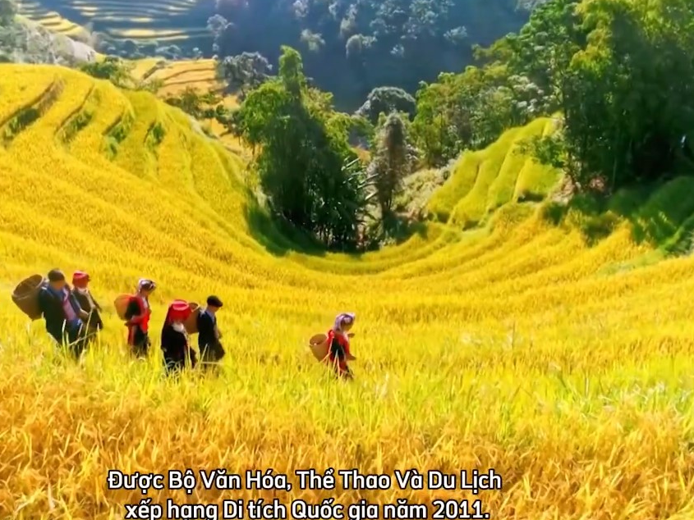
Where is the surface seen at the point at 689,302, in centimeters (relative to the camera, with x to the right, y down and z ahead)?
(683, 85, 1402)

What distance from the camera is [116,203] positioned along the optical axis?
26.2 meters

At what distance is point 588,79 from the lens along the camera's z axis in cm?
2808

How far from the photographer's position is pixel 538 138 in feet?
109

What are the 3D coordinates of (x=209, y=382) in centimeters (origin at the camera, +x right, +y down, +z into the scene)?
(-87, 78, 423)

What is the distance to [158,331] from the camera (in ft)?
36.1

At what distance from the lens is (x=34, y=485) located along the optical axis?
2993mm

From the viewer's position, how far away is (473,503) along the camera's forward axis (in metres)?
3.28

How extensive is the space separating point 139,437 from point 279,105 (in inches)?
1267

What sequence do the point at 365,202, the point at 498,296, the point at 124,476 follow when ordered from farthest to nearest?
the point at 365,202 > the point at 498,296 > the point at 124,476

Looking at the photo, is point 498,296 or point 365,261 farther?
point 365,261

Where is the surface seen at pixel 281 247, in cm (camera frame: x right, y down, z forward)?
(-305, -59, 3106)

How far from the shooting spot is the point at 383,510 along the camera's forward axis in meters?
3.16

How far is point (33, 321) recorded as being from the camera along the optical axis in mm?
7538

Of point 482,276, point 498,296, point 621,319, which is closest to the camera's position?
point 621,319

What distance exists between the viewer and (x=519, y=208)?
32.8 metres

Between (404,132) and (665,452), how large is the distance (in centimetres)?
4042

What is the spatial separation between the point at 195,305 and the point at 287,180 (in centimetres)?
2874

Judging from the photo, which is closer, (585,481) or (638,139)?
(585,481)

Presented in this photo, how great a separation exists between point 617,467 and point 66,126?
113 feet

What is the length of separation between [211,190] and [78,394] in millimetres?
32430

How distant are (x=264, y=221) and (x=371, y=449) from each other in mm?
30717

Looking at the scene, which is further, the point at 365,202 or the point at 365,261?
the point at 365,202
